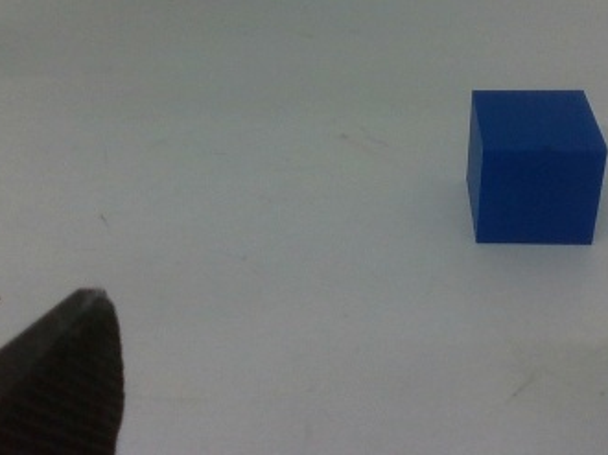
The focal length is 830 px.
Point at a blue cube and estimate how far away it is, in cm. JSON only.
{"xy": [537, 140], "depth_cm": 35.0}
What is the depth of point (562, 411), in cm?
29.9
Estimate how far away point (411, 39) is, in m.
0.551
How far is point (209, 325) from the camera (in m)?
0.337
